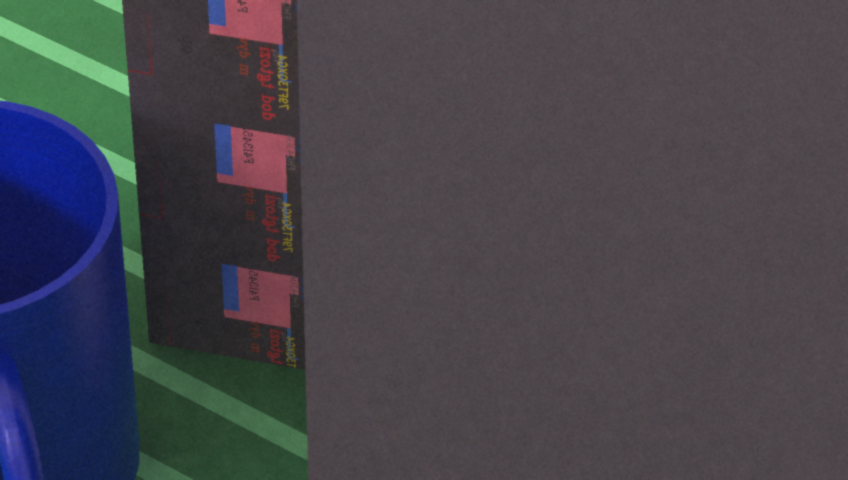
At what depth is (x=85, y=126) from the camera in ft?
3.005

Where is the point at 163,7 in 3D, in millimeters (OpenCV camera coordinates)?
(-69, -62, 753)

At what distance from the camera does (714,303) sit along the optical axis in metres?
0.495

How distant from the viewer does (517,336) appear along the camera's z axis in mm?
536

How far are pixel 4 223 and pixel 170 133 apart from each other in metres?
0.057

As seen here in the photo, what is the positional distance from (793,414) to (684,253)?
0.035m

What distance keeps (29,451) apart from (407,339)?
18.4 centimetres

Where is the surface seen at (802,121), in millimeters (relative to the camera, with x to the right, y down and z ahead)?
(61, -19, 456)

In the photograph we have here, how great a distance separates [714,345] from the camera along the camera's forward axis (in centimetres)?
50.2

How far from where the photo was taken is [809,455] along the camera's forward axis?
0.503 metres

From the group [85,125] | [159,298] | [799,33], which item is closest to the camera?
[799,33]

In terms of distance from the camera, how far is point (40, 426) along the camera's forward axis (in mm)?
751

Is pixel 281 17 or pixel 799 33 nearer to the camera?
pixel 799 33

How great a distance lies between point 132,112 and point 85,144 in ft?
0.082

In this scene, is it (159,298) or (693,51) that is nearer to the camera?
(693,51)

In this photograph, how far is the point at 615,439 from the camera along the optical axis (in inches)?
21.09

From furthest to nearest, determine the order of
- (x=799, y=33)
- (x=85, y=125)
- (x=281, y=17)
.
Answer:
(x=85, y=125)
(x=281, y=17)
(x=799, y=33)

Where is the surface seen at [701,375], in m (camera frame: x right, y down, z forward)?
(0.050, 0.024, 0.509)

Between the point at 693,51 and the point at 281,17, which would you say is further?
the point at 281,17

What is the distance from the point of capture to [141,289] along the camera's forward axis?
0.864 m

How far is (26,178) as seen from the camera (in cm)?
78.8

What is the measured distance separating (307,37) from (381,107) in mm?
19

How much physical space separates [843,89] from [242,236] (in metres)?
0.379
